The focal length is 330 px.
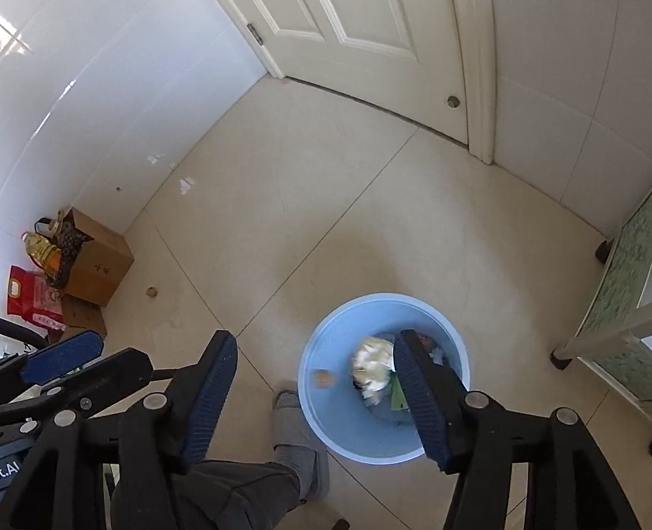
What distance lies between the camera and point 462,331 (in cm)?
64.7

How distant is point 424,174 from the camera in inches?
31.73

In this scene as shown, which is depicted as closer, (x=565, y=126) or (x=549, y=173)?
(x=565, y=126)

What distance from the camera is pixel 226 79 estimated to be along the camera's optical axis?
3.656 feet

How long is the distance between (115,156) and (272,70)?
70.4cm

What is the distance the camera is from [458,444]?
69mm

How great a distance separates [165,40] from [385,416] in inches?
51.41

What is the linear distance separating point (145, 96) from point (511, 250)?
4.076 ft

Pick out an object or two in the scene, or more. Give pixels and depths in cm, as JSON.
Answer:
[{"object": "crumpled white paper wad", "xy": [373, 362], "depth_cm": 59.1}, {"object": "small brown scrap", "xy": [323, 378], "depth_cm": 52.6}, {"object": "grey slipper", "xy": [302, 440], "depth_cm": 61.3}]

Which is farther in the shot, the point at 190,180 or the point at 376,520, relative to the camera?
the point at 190,180

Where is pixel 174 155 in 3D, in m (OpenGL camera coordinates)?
(-0.608, 0.441, -1.167)

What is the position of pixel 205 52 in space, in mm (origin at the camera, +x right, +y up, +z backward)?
(-446, 797, -977)

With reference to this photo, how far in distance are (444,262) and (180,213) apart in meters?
0.896

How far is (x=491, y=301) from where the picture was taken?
2.116ft

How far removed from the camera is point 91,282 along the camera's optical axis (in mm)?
978

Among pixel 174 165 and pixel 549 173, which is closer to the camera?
pixel 549 173

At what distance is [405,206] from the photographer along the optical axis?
795mm

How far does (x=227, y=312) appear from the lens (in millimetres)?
869
